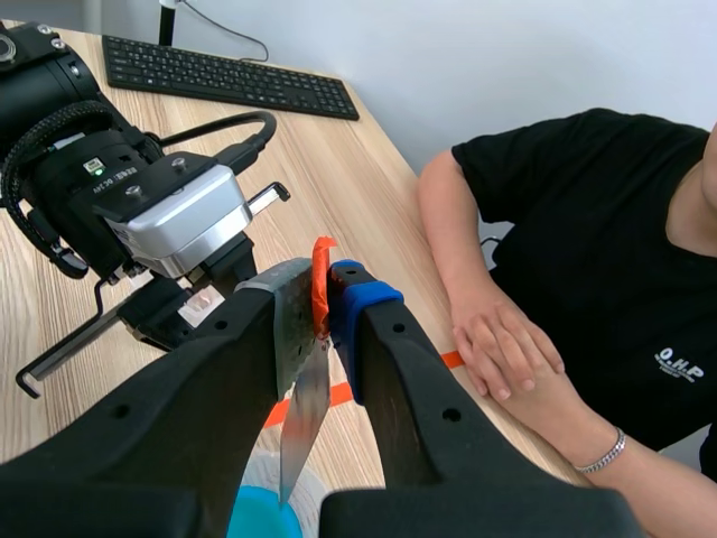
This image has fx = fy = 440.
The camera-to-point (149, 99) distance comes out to 624 mm.
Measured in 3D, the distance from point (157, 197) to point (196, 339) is 113 mm.
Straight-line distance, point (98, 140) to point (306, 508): 308 mm.
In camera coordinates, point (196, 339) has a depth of 84 mm.
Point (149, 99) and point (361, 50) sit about 425 mm from each other.
